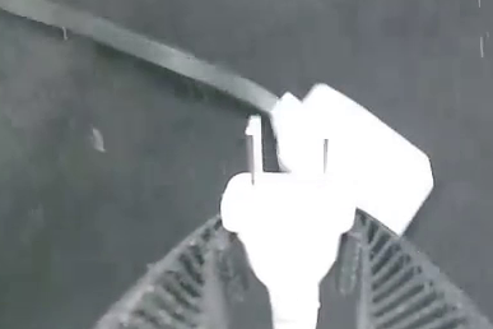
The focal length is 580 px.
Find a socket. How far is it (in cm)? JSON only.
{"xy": [370, 166], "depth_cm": 19.8}
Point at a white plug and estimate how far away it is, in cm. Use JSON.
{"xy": [289, 249], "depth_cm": 11.7}
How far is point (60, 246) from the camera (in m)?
0.192
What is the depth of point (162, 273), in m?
0.102
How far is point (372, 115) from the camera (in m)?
0.223
